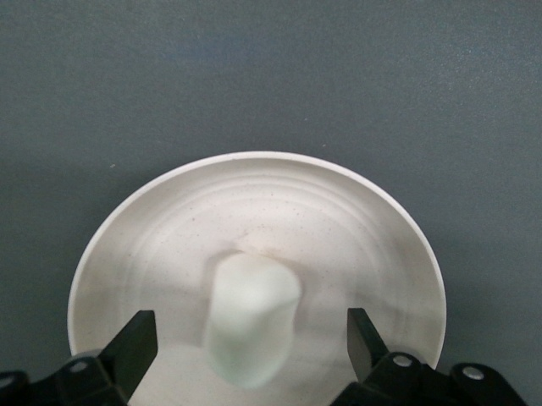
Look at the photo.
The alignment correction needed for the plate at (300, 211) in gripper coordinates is 2.5 cm right and 5.8 cm up.
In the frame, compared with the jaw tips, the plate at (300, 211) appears higher.
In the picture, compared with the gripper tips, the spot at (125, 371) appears lower.
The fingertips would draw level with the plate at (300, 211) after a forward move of 2.1 cm.
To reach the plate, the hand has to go right.
